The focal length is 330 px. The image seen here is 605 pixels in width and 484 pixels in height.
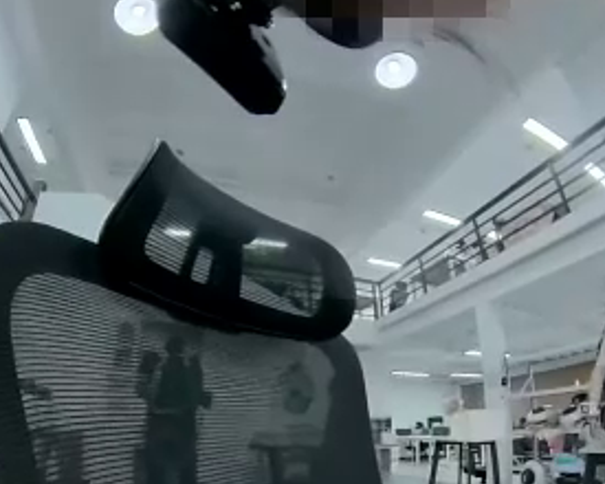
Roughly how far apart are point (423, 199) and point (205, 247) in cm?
651.8

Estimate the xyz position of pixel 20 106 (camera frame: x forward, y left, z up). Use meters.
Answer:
(3.549, 3.453, 2.071)

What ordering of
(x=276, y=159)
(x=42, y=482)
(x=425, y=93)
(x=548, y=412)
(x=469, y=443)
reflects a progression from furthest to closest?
(x=276, y=159)
(x=425, y=93)
(x=548, y=412)
(x=469, y=443)
(x=42, y=482)

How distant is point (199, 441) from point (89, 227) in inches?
150.16

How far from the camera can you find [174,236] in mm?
288

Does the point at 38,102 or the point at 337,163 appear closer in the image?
the point at 38,102

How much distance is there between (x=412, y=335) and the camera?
5.154m

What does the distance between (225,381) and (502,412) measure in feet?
8.141

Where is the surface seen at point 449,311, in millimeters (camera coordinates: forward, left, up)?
(4319, -1980, -825)

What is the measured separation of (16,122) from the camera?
3818 millimetres

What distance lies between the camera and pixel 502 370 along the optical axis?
10.720ft

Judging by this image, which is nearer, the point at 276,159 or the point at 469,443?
the point at 469,443

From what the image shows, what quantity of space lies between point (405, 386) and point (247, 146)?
5196 millimetres

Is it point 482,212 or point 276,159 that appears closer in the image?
point 482,212

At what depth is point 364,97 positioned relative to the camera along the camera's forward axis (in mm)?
4938

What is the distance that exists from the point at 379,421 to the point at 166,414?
598.7cm

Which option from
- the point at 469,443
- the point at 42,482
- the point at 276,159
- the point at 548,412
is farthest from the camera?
the point at 276,159

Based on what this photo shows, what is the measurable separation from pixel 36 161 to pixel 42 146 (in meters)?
0.366

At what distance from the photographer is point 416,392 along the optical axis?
6018mm

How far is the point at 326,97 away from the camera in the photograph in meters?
4.960

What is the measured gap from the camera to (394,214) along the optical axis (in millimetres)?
6757

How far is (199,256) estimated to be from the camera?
12.32 inches

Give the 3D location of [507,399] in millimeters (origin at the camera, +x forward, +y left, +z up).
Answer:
(3085, -2261, -1495)
